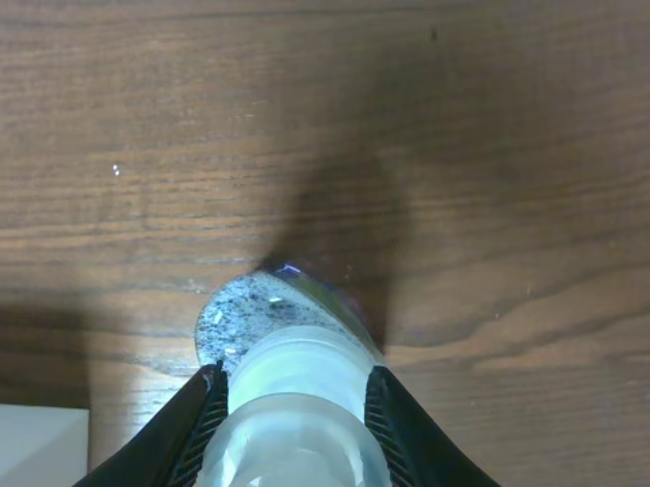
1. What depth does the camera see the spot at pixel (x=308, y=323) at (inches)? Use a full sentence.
The estimated depth of the spot at pixel (x=308, y=323) from the camera is 5.0 inches.
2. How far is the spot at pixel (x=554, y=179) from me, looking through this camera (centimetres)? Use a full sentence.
Relative to the camera, the spot at pixel (x=554, y=179) sits at a depth of 23.9 centimetres.
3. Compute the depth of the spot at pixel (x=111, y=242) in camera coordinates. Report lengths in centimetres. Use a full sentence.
The spot at pixel (x=111, y=242) has a depth from the camera of 23.1 centimetres.
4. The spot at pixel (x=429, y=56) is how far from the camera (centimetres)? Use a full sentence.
The depth of the spot at pixel (x=429, y=56) is 23.8 centimetres.
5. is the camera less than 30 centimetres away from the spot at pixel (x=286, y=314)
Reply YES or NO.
YES
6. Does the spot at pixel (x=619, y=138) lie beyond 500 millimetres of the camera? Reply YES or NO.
NO
